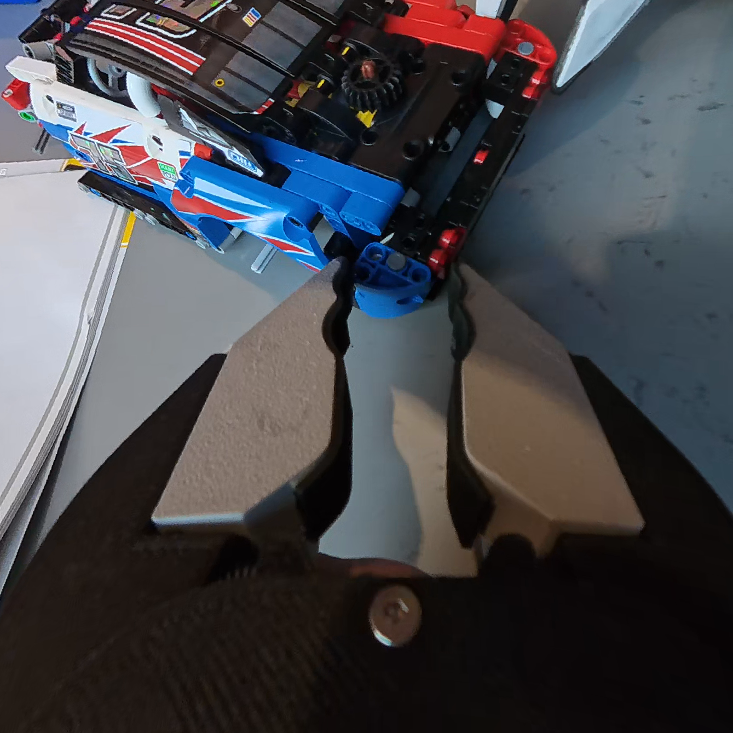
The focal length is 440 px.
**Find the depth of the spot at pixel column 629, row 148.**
166 mm

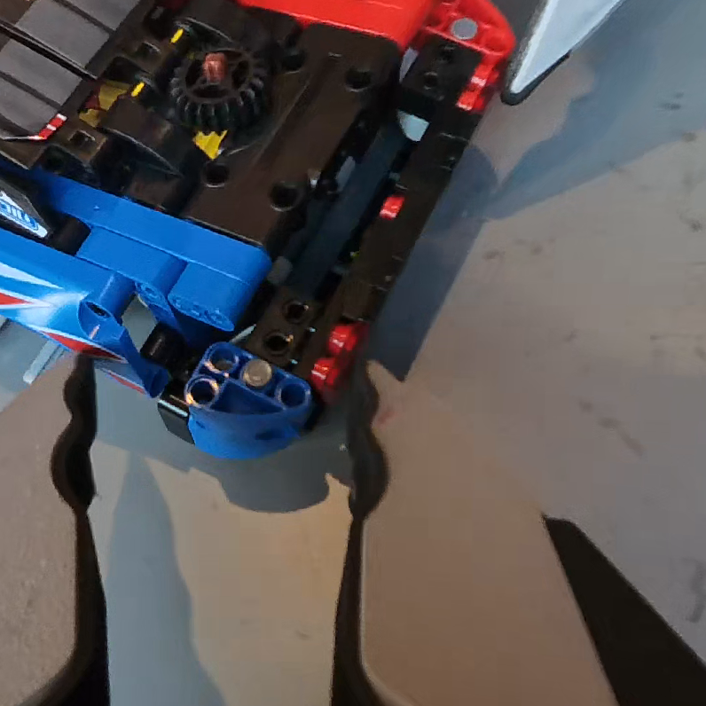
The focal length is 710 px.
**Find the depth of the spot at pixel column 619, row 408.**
180 mm

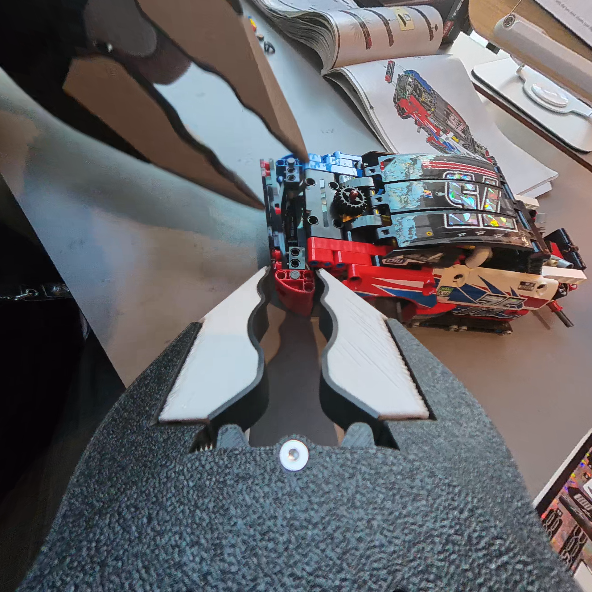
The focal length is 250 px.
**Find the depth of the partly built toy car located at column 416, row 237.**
141 mm

